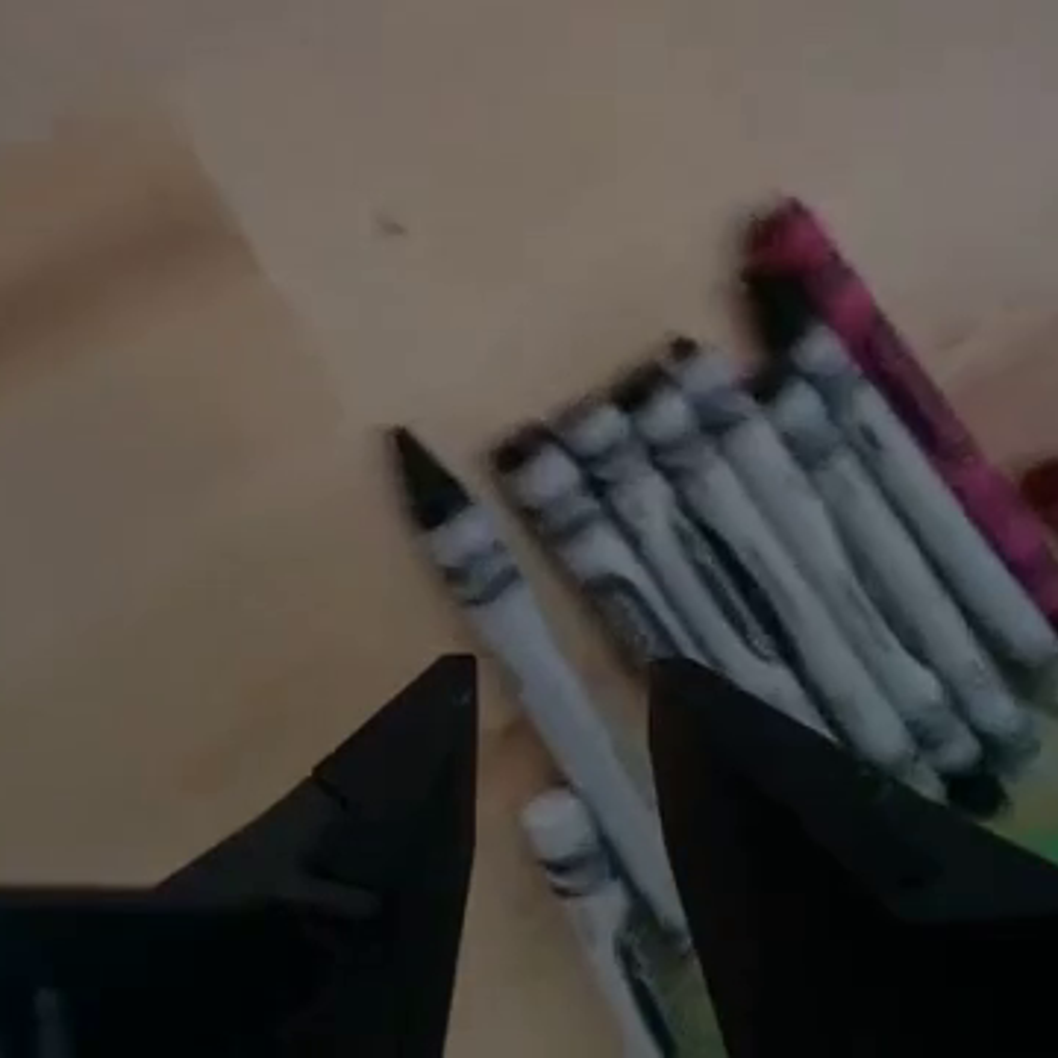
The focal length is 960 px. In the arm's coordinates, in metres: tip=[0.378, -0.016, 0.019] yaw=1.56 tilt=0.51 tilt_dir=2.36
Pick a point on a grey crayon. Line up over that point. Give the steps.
Grey crayon: pixel (492, 574)
Spot straight below the gripper: (504, 680)
Offset right in the picture ~ -0.003 m
Offset up in the picture ~ 0.015 m
Picture right, in the arm's axes = (cos(yaw), sin(yaw)) = (cos(1.56), sin(1.56)) = (0.011, 1.000)
Picture up, in the arm's axes = (-sin(yaw), cos(yaw)) = (-1.000, 0.011)
Move = offset right * picture right + offset up * picture up = -0.003 * (0.011, 1.000) + 0.015 * (-1.000, 0.011) = (-0.015, -0.003) m
Goal = tip + move = (0.378, -0.016) + (-0.015, -0.003) = (0.363, -0.019) m
Distance to move = sqrt((-0.015)**2 + (-0.003)**2) = 0.015 m
Lined up to begin with (within 0.02 m)? 0.015 < 0.02, so yes
